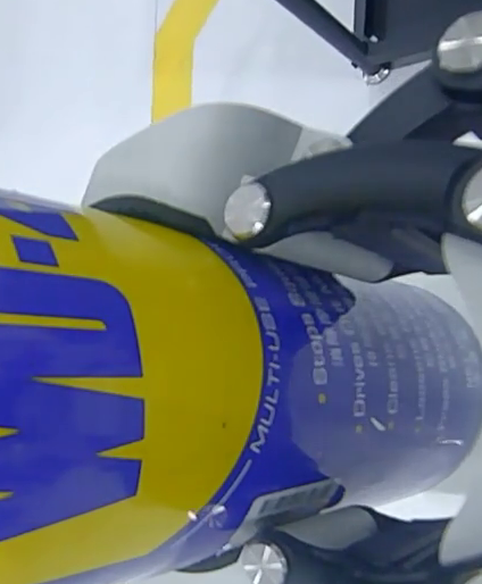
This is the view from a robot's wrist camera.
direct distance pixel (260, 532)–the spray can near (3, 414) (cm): 5.3
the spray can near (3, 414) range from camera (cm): 5.2
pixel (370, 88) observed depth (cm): 86.2
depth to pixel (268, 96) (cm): 95.2
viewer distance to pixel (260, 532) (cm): 8.8
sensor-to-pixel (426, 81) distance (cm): 8.6
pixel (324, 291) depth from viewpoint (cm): 10.4
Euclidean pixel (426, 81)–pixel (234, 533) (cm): 7.3
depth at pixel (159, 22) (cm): 109.9
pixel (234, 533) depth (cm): 8.4
